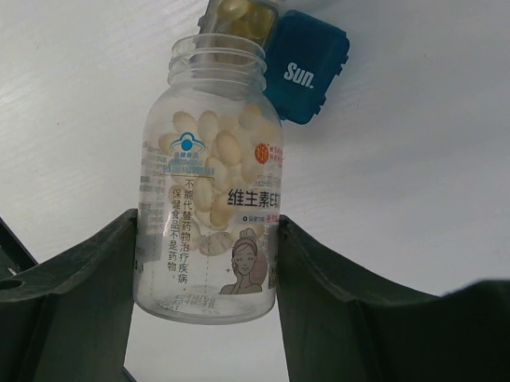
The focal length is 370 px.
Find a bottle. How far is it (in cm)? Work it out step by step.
Pixel: (206, 250)
Opposite edges: (202, 324), (217, 33)
Apparent size = √((217 − 202)² + (324 − 33)²) = 291 px
Real size ≈ 8.9 cm
Depth = focal length × real size / apparent size = 370 × 8.9 / 291 = 11.3 cm
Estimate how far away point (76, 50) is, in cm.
17.7
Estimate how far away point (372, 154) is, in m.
0.181
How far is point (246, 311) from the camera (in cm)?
11.0
